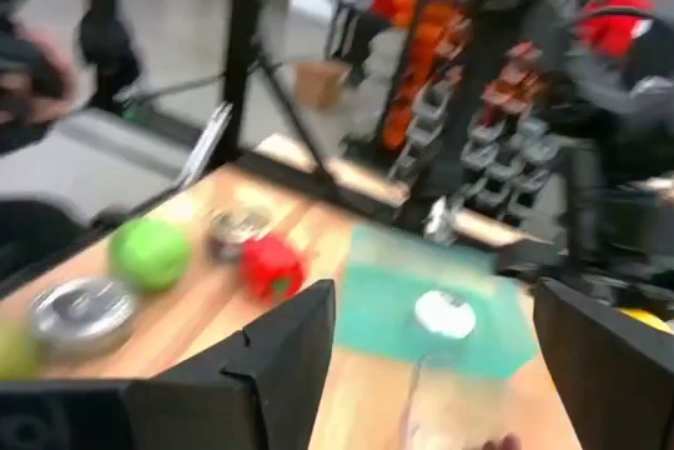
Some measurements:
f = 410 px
[request] The can at (85, 310): how far above or below the gripper axis, as the wrist camera sees it?
[reply] 6.1 inches down.
[request] Along the tool's pointing axis, how far past the tip is the green apple at (149, 244)?
[reply] 12.0 inches.
[request] How far forward along the gripper's pointing direction does the can at (85, 310) sit relative to the gripper's fingertips?
[reply] 9.2 inches.
[request] How far apart sideways are the gripper tips and the red pepper at (273, 274), and in what direction?
[reply] 6.0 inches to the left.
[request] Sideways distance, fingertips to the can at (85, 310)?
[reply] 12.1 inches to the left.
[request] How much does the wrist need to advance for the fingertips to be even with the red pepper at (273, 274)?
[reply] 13.1 inches.
